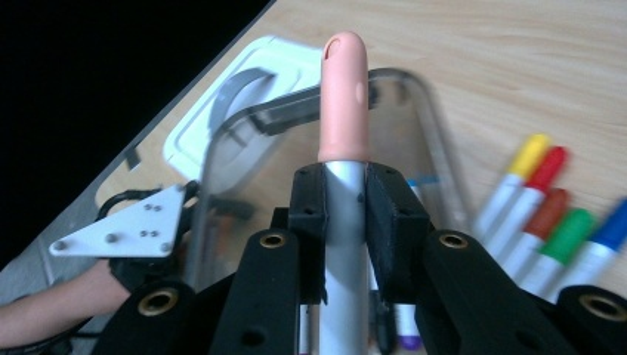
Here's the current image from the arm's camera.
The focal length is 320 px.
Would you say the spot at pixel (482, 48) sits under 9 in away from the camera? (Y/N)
N.
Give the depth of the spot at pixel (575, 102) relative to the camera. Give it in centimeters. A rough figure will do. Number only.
29
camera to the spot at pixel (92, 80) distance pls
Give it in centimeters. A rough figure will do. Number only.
62
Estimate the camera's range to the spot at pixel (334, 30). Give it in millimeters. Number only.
455
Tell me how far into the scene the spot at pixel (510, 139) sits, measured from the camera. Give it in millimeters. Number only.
292
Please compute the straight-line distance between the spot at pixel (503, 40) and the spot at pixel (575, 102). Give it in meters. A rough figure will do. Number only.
0.10
